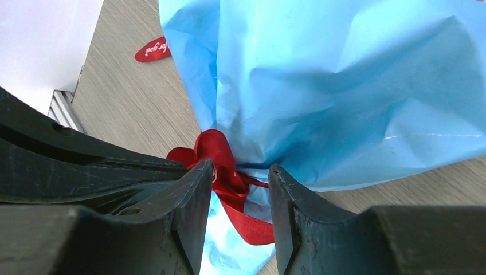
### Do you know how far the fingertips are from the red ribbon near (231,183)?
Roughly 2.7 centimeters

